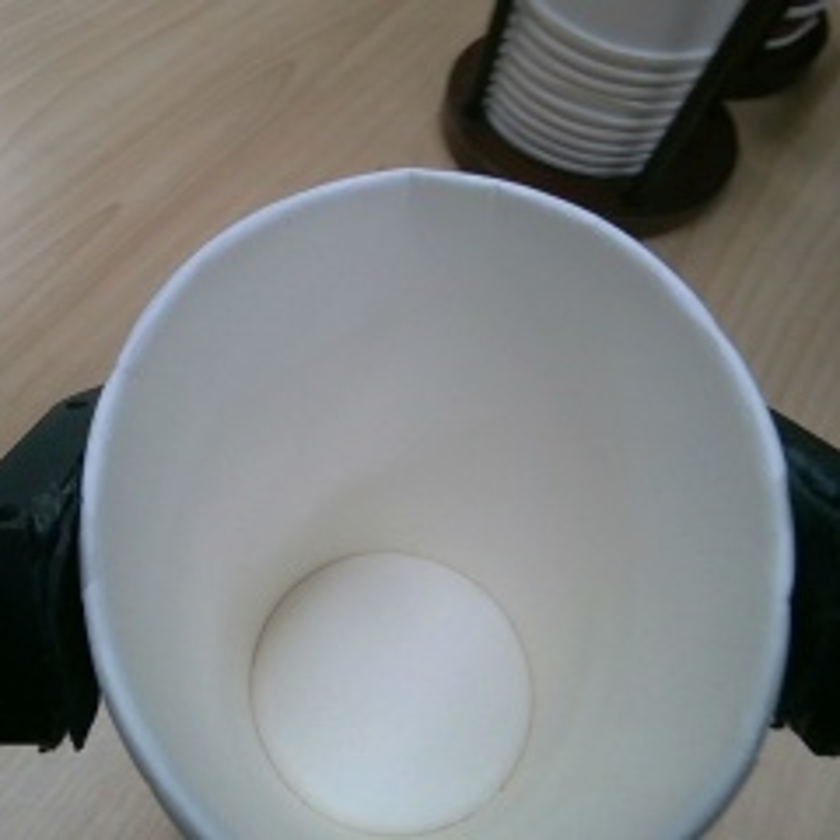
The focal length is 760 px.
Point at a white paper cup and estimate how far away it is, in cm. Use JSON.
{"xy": [432, 393], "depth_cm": 10.1}
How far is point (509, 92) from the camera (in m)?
0.248
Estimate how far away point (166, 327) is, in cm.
7.7
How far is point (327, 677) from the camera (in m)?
0.125
